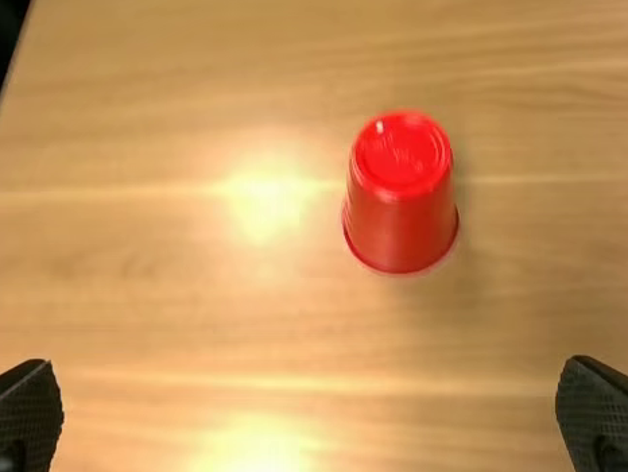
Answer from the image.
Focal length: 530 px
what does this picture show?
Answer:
a red plastic cup sits upside down on a light wood-grain table, with the tips of two dark gripper fingers at the bottom corners.
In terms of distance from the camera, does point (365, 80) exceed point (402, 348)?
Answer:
Yes
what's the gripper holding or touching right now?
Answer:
nothing, it's empty
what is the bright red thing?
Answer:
it's an upside-down plastic cup.
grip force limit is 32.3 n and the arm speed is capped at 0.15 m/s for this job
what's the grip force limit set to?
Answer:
the grip force limit is 32.3 n.
